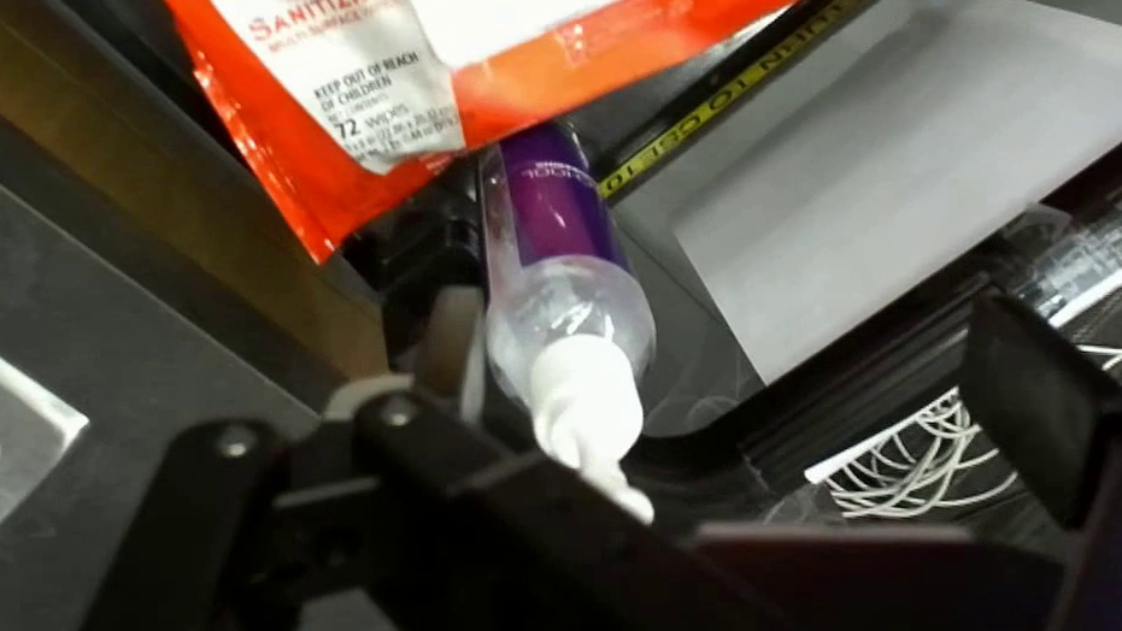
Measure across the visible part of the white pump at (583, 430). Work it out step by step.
Actual size ≈ 2.6 cm
Endpoints: (534, 436), (641, 425)
Size in pixels = √((641 − 534)² + (436 − 425)²) = 108 px
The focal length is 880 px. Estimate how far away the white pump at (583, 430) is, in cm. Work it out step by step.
Distance = focal length × actual size / size in pixels = 880 × 2.6 / 108 = 21.2 cm
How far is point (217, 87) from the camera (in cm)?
31.5
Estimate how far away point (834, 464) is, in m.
0.306
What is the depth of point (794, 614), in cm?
8.1
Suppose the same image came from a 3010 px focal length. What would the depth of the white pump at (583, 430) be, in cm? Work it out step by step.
Distance = focal length × actual size / size in pixels = 3010 × 2.6 / 108 = 72.5 cm
